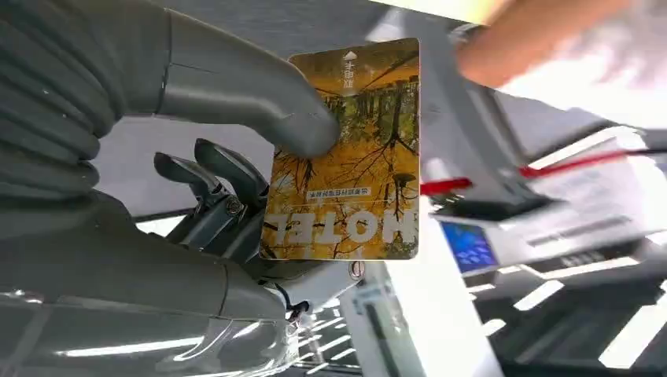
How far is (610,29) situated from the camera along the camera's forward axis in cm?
48.3

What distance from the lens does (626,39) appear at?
1.599ft

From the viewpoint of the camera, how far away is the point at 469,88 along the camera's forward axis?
4.522 feet

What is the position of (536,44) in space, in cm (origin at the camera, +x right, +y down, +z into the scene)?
(26.5, -19.2, 44.2)

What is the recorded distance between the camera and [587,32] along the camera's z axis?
47.9cm

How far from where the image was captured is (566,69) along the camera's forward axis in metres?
0.49

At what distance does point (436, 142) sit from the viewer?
55.67 inches

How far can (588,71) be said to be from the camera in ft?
1.63

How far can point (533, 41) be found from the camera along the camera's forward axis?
44.0 cm

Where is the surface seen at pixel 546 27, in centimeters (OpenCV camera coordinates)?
(26.7, -20.6, 42.3)

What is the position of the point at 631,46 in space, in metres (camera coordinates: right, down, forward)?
(0.432, -0.209, 0.489)

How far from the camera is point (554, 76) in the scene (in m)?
0.50
